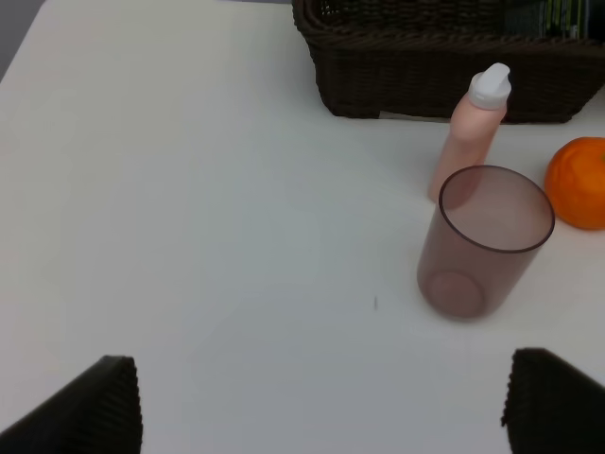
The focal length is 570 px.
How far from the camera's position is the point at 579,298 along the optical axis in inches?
16.87

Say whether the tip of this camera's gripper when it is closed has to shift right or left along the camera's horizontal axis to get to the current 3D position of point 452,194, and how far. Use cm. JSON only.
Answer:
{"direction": "right", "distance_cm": 8.9}

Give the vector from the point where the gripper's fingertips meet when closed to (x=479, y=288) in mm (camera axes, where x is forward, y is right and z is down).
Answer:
(242, 106, 6)

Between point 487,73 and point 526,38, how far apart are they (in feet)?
0.253

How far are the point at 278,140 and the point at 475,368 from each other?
251 mm

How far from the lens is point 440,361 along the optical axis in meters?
0.394

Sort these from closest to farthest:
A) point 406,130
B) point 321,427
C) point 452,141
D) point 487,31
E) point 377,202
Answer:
point 321,427 < point 452,141 < point 377,202 < point 406,130 < point 487,31

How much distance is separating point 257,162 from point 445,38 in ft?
0.590

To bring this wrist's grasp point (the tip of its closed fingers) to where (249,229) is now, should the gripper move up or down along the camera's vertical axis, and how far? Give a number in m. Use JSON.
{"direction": "up", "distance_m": 0.031}

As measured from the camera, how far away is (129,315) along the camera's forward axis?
0.401 metres

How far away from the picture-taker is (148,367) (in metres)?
0.380

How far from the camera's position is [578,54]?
1.452 ft

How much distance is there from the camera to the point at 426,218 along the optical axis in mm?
467

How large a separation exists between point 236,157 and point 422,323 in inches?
8.23

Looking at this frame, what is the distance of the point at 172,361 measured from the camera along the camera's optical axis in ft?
1.257

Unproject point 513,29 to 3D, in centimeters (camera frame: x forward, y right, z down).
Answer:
(57.0, 20.3, -19.8)

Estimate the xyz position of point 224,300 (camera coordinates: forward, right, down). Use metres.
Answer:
(0.412, -0.060, 0.050)

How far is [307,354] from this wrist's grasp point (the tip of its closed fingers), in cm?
27.3

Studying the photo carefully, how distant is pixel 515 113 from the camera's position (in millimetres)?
519

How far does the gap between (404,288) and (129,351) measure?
198 mm

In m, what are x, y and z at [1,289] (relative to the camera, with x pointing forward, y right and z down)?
(0.407, -0.215, 0.041)

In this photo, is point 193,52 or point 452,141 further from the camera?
point 193,52

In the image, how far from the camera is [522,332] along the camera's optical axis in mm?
410

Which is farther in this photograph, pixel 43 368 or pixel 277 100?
pixel 277 100

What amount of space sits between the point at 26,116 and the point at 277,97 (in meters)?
0.221

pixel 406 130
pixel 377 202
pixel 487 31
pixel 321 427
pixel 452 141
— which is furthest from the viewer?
pixel 487 31

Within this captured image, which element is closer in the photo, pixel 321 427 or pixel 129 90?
pixel 321 427
